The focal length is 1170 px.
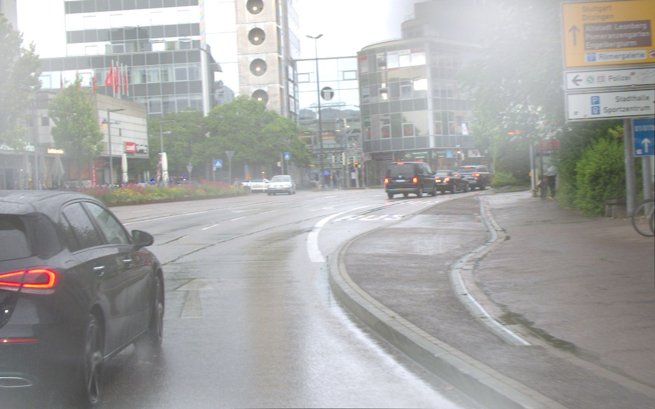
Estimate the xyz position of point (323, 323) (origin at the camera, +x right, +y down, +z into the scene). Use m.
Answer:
(-0.02, 1.24, 11.83)

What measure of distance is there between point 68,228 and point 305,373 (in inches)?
112

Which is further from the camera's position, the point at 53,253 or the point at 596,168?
the point at 596,168

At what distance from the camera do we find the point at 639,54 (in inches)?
1084

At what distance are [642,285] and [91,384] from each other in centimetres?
771

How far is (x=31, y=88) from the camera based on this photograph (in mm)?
67532

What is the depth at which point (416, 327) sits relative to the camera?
1034 cm

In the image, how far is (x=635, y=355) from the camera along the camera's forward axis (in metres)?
8.62

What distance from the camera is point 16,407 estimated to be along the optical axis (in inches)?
249

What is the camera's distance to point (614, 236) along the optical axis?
71.5 feet

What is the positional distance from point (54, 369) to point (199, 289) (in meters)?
9.23

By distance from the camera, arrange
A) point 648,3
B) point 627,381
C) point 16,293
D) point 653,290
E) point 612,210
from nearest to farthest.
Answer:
1. point 16,293
2. point 627,381
3. point 653,290
4. point 648,3
5. point 612,210

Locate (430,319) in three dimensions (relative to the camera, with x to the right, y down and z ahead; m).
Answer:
(0.98, 1.10, 10.86)

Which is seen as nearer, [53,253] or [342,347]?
[53,253]

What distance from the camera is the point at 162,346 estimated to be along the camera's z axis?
9.17 m

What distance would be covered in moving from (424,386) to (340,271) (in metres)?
7.68

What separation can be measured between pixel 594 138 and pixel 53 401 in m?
30.3

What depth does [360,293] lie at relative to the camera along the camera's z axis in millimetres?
13215

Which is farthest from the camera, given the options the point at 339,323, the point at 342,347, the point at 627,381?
the point at 339,323

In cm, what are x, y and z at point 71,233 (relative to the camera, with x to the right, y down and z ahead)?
(-145, 19, 668)

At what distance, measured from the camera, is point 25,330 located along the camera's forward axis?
256 inches

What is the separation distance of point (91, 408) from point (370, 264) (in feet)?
34.7
